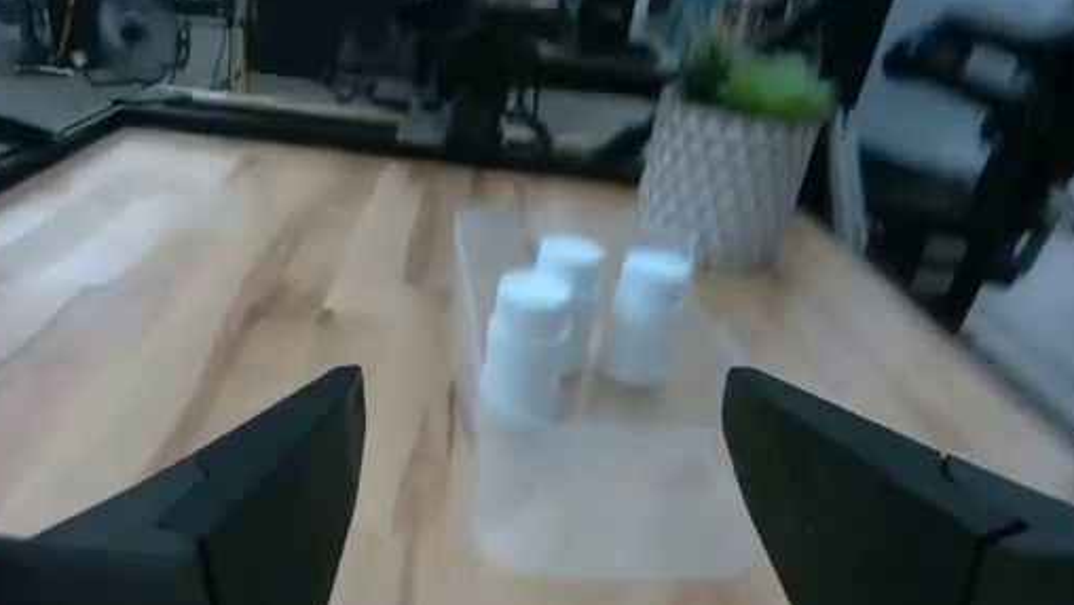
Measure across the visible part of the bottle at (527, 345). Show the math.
Actual span ≈ 3.9 cm
Edges: (487, 340), (565, 351)
Apparent span = √((565 − 487)² + (351 − 340)²) = 79 px
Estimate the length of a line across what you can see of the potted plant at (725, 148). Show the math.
Actual span ≈ 14.3 cm
Edges: (656, 120), (801, 179)
Apparent span = √((801 − 656)² + (179 − 120)²) = 157 px
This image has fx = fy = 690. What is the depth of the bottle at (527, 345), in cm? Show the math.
Distance = focal length × actual span / apparent span = 690 × 3.9 / 79 = 34.1 cm
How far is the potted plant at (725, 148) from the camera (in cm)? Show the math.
Distance = focal length × actual span / apparent span = 690 × 14.3 / 157 = 62.8 cm
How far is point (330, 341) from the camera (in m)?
0.429
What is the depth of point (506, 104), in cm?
80.8
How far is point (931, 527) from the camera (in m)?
0.064
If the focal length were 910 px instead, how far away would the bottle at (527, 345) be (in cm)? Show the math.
Distance = focal length × actual span / apparent span = 910 × 3.9 / 79 = 44.9 cm
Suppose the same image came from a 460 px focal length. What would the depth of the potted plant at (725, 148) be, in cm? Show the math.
Distance = focal length × actual span / apparent span = 460 × 14.3 / 157 = 41.9 cm
